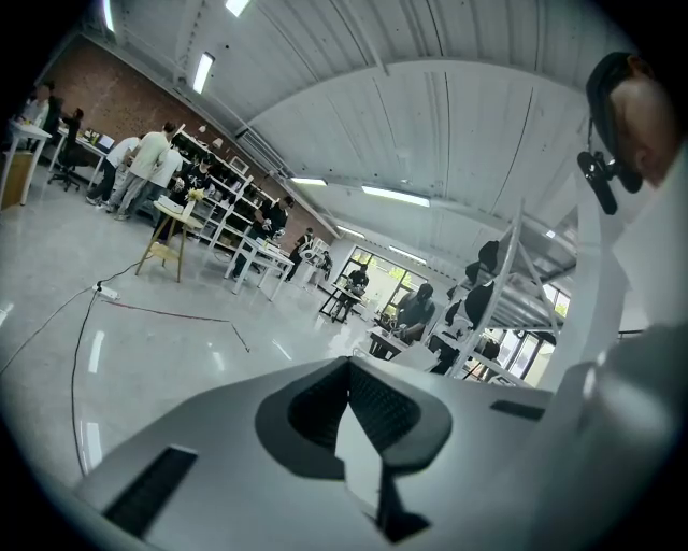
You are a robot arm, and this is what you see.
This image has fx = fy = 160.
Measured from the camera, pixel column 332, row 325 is 326 centimeters away.
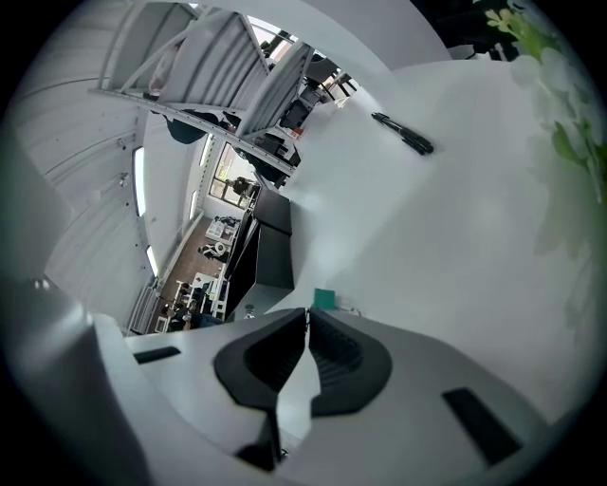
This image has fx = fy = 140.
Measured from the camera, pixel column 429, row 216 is 8 centimeters away.
